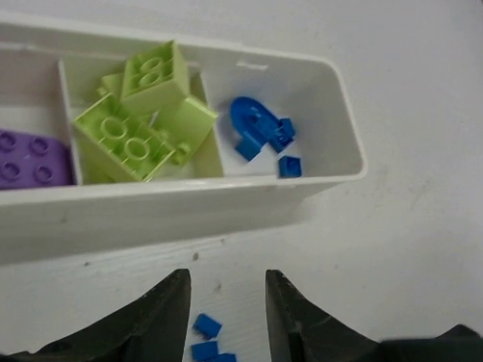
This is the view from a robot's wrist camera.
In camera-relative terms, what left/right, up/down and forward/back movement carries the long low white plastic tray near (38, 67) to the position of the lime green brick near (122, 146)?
right: 0.048 m, then down: 0.045 m, then back: 0.003 m
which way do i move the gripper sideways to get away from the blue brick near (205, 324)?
right
